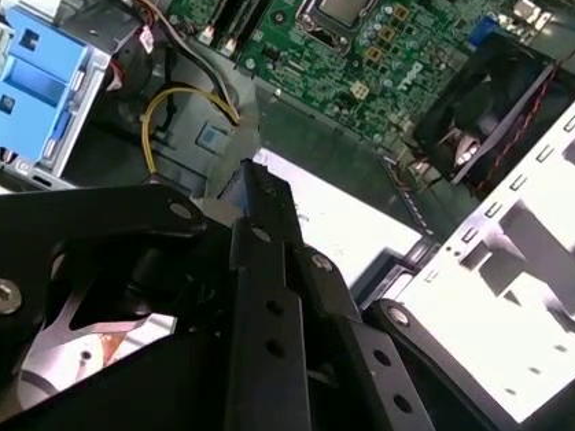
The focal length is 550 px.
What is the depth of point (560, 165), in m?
0.499
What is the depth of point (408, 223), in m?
0.376
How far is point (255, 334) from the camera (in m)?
0.085
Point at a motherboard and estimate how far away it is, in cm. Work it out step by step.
Location: (357, 7)
Edge pixels: (177, 24), (497, 24)
Size in pixels = 497 - 177 = 320 px
Physical size ≈ 25.6 cm
Depth = focal length · physical size / size in pixels = 550 · 25.6 / 320 = 44.0 cm
